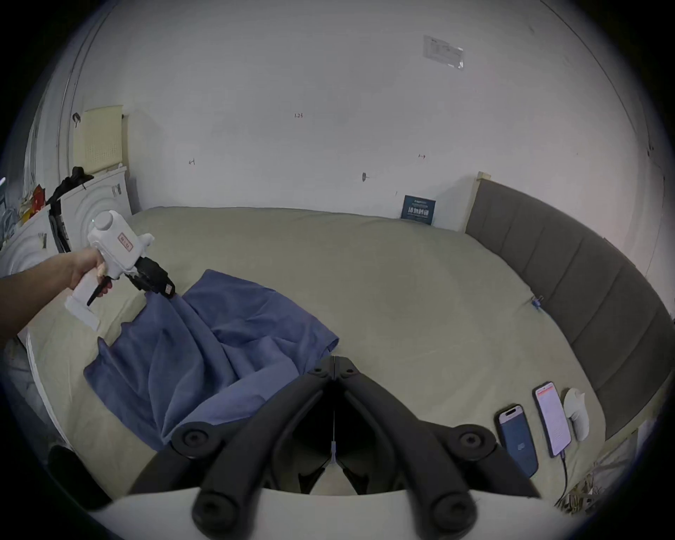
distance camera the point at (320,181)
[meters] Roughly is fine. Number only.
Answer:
0.91
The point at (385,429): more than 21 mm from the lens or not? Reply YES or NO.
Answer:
YES
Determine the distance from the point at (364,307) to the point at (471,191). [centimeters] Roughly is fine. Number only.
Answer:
97
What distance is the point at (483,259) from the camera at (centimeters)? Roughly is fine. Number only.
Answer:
60
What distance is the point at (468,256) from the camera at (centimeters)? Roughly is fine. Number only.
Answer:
62
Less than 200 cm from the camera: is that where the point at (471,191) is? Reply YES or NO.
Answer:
YES
